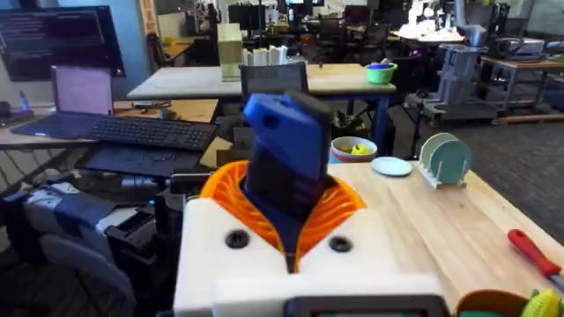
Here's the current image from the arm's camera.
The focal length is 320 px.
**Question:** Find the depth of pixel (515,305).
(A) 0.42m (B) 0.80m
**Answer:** (A) 0.42m

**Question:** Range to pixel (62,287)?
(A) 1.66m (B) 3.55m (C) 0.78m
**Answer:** (A) 1.66m

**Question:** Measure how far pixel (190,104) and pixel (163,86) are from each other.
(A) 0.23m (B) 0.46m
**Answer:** (B) 0.46m

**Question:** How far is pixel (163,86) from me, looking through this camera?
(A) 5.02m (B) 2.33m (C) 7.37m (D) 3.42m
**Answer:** (B) 2.33m

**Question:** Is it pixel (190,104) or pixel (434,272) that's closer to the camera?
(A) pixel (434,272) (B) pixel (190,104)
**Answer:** (A) pixel (434,272)

